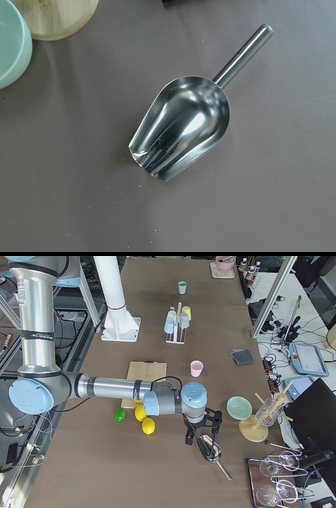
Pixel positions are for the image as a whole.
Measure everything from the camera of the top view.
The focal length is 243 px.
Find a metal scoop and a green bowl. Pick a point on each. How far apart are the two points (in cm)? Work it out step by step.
Metal scoop: pixel (181, 128), depth ≈ 31.4 cm
Green bowl: pixel (10, 47), depth ≈ 35.1 cm
Offset across the image ≈ 27.2 cm
Depth offset = 35.1 - 31.4 = 3.7 cm
Total distance = √(offset across the image² + depth offset²) = √(27.2² + 3.7²) = 27.5 cm
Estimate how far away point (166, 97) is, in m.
0.308
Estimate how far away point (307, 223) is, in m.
0.322
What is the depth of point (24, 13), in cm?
35.3
